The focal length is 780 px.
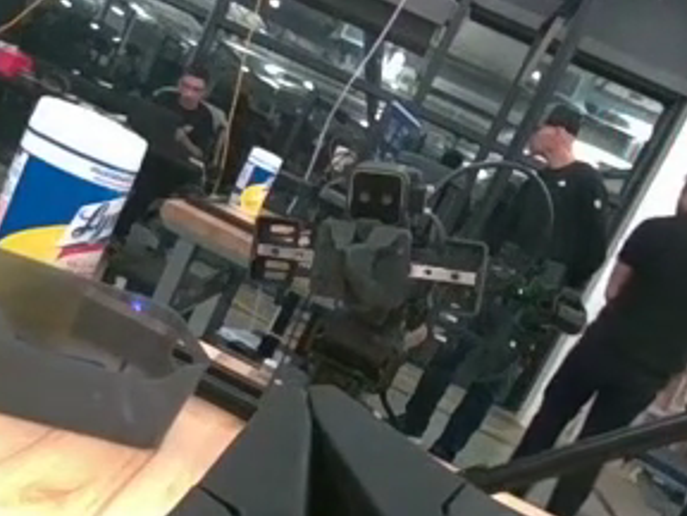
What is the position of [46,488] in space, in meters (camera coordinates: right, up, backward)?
(-0.187, -0.146, -0.465)

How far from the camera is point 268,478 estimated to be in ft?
0.246

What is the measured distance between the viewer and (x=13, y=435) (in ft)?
1.653

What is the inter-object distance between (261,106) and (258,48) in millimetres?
339

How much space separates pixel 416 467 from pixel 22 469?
462mm

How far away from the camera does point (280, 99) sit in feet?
15.028

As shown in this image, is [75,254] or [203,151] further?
[203,151]

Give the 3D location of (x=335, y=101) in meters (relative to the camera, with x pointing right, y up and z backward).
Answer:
(-0.064, 0.919, -4.610)

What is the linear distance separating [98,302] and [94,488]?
23.9 centimetres

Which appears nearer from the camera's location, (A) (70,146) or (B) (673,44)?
(A) (70,146)

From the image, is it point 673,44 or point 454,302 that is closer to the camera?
point 454,302

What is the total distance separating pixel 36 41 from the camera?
4.492m

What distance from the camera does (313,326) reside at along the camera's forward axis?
76.1cm

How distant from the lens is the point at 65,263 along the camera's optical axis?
2.166ft

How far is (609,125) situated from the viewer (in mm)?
4758

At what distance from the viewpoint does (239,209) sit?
2474 mm

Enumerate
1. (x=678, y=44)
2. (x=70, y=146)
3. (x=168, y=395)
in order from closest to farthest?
1. (x=168, y=395)
2. (x=70, y=146)
3. (x=678, y=44)

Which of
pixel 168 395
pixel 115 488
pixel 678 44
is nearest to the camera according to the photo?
pixel 115 488

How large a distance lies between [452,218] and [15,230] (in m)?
0.383

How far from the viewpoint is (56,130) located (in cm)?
64.9

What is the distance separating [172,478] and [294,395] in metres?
0.500

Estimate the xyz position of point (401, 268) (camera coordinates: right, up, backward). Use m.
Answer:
(0.041, -0.008, -0.585)

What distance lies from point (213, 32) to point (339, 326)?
414.9cm
